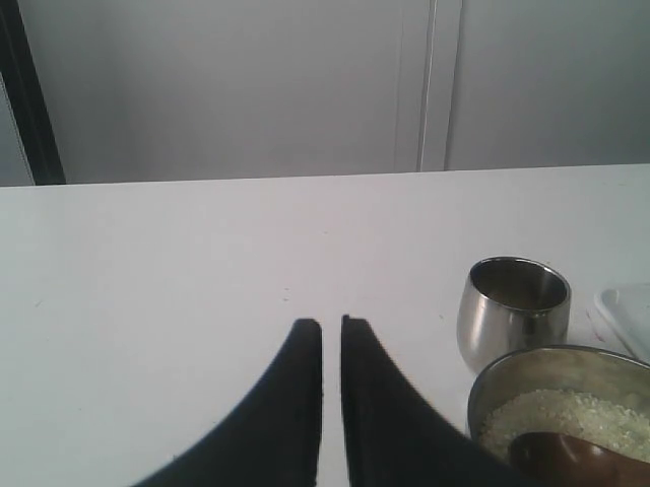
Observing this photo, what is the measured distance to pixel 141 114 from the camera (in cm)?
102.9

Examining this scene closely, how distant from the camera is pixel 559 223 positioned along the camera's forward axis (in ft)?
2.014

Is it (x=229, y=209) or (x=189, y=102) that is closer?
(x=229, y=209)

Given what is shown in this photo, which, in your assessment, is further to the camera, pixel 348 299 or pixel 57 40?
pixel 57 40

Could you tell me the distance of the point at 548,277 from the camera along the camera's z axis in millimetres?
398

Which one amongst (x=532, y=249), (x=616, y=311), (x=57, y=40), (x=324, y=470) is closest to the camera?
(x=324, y=470)

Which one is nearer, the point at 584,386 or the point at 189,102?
the point at 584,386

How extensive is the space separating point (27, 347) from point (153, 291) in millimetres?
116

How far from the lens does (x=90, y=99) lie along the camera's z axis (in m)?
1.012

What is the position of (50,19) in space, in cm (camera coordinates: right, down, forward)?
(-50.5, -37.3, 93.5)

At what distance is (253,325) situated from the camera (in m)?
0.457

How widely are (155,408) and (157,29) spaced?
786 millimetres

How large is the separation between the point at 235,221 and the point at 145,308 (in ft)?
0.601

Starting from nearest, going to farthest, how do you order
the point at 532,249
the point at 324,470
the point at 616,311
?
the point at 324,470 → the point at 616,311 → the point at 532,249

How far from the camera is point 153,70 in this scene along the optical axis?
99.0cm

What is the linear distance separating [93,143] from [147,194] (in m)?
0.423

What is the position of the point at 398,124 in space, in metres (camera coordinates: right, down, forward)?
(0.160, -0.205, 1.060)

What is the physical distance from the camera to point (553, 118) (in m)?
1.070

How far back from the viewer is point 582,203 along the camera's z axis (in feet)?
2.170

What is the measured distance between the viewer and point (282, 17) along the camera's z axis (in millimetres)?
948

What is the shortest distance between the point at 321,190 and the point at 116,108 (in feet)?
1.807

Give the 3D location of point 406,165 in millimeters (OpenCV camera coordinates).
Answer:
(185, -122, 1104)

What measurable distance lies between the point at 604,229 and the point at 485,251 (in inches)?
6.26
